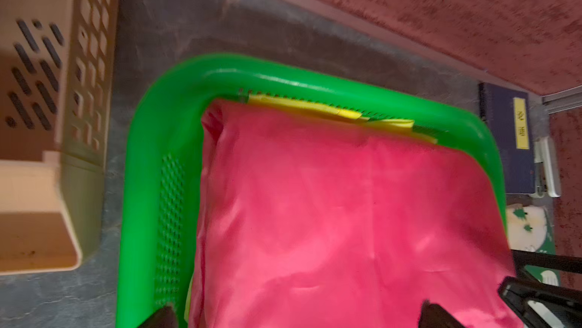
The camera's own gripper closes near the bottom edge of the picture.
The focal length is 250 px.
**Question:** Where is the fabric at pixel (350, 223) left-right relative to the gripper fingers, and how far? Report lengths in centimeters.
**Answer:** Right 4.3 centimetres

**Question:** Should the jaws be shifted right to match up with the green basket at pixel (166, 130)? (Y/N)
**Answer:** N

**Question:** fingertips to the green basket at pixel (166, 130), forward component along the gripper's axis only? Report lengths in centimeters.
**Answer:** 9.8 centimetres

**Question:** How much reach is still needed along the approach axis to get level with the fabric at pixel (350, 223)? Report lengths in centimeters.
**Answer:** 10.9 centimetres

